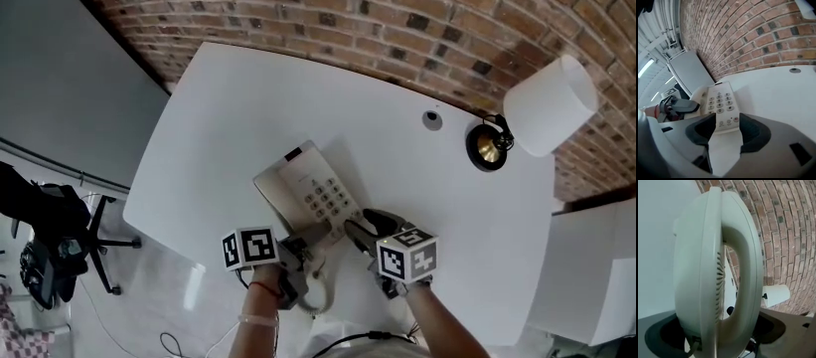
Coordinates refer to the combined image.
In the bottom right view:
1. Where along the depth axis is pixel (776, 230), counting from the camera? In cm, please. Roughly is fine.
about 38 centimetres
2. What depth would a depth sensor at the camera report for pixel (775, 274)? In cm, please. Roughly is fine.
about 52 centimetres
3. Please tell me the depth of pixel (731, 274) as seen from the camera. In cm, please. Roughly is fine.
about 52 centimetres
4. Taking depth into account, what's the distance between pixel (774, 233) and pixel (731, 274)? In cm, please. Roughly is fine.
about 39 centimetres
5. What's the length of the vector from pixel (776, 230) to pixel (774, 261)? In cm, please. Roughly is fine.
about 21 centimetres
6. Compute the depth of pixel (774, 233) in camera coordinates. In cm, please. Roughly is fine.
about 39 centimetres
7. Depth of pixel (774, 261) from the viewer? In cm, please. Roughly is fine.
about 47 centimetres
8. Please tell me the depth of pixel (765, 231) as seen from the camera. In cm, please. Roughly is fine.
about 39 centimetres
